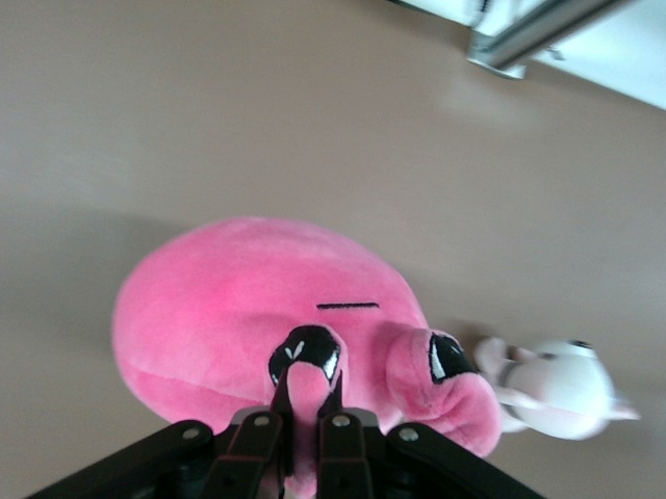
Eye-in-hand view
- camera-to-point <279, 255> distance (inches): 7.8
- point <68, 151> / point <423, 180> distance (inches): 16.6
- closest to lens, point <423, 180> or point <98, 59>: point <98, 59>
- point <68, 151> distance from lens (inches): 17.2
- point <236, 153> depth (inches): 18.9
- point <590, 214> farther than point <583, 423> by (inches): 7.1
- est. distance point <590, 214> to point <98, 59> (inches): 27.1
